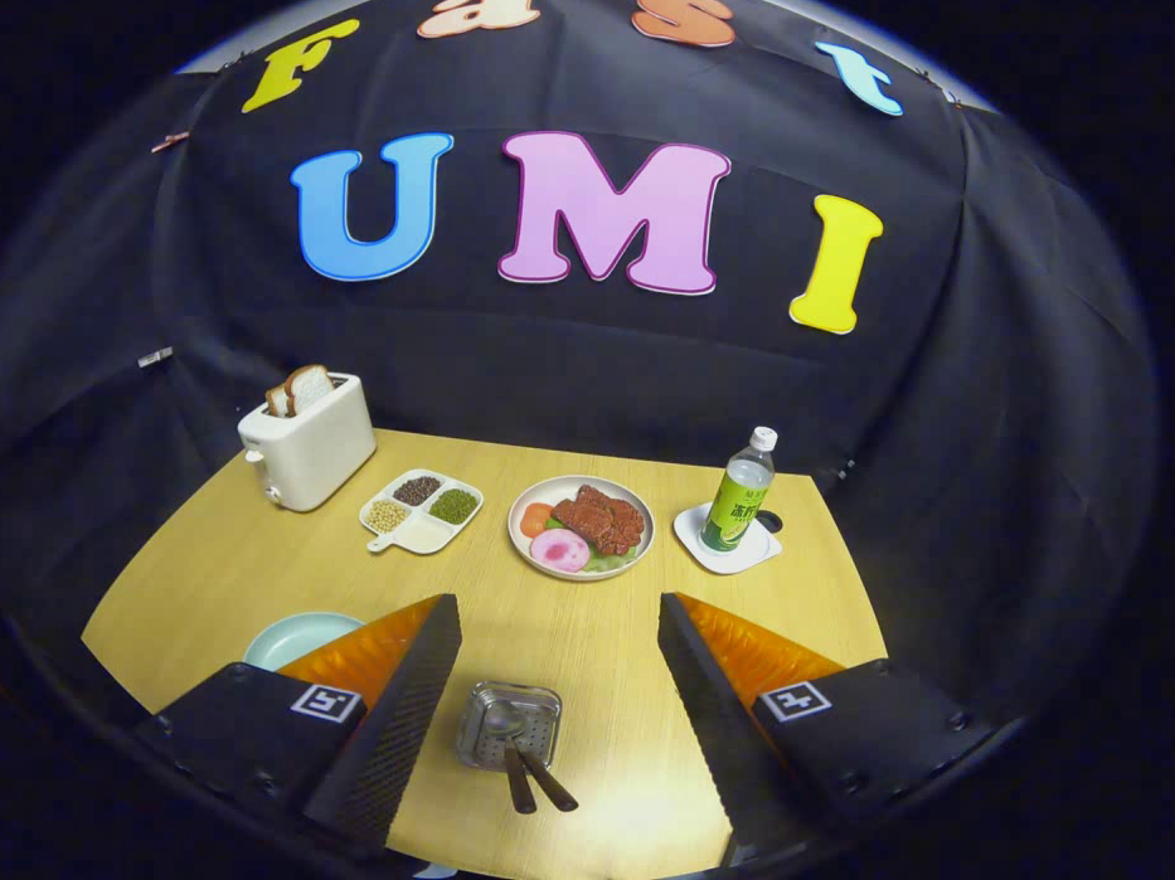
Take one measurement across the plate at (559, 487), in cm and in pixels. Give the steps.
Real size ≈ 20.2 cm
Edge pixels: (508, 528), (654, 528)
Size in pixels = 654 − 508 = 146 px
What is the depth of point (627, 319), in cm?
62.0
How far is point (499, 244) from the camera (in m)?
0.559
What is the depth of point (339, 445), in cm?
60.3
